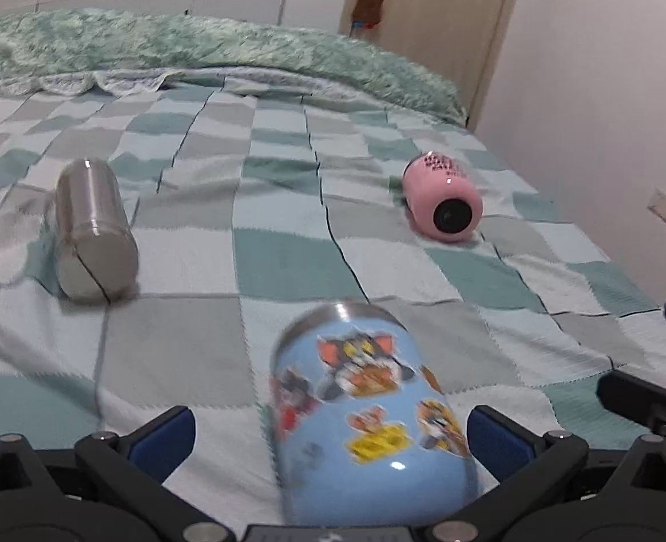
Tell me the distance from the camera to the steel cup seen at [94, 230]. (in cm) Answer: Measured from the camera, the steel cup seen at [94, 230] is 26.1 cm away.
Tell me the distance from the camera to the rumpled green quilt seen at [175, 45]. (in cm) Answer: Measured from the camera, the rumpled green quilt seen at [175, 45] is 85.7 cm away.
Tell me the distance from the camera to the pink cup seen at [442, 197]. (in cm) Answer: Measured from the camera, the pink cup seen at [442, 197] is 44.7 cm away.
